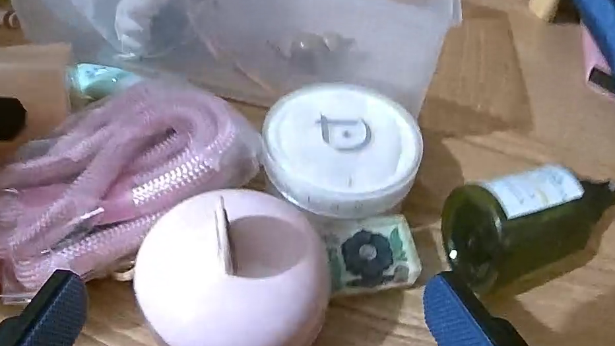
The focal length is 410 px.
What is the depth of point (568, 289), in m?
0.131
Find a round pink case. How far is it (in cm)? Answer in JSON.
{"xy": [232, 273], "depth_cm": 10.6}
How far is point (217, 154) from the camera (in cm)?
15.4
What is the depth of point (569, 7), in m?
0.298
